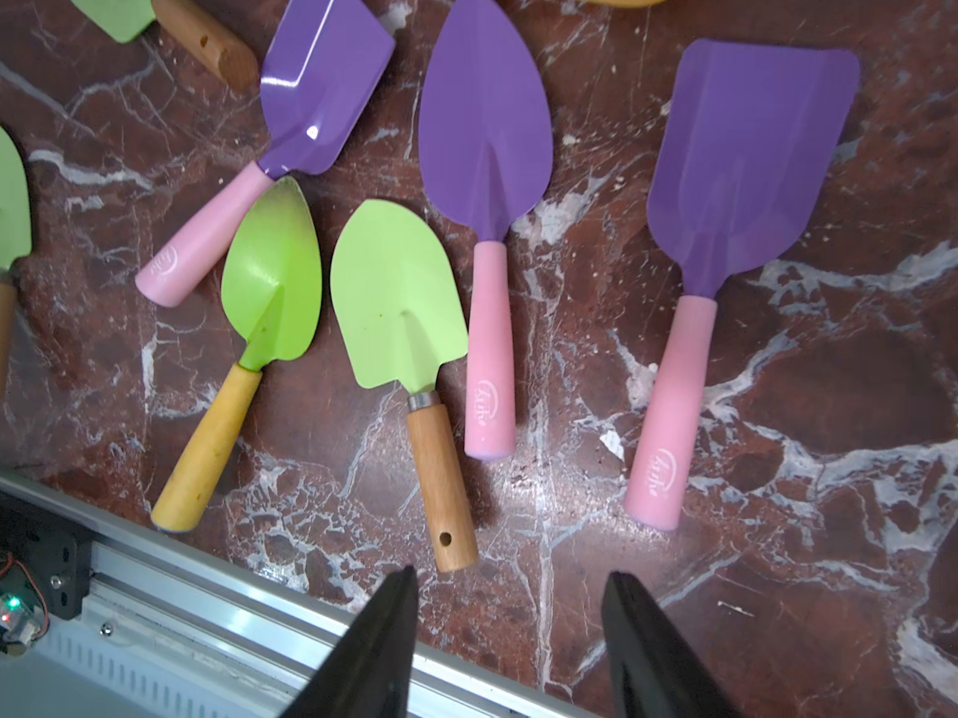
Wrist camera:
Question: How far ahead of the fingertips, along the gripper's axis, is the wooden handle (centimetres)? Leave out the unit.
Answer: 10.1

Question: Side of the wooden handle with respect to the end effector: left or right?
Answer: left

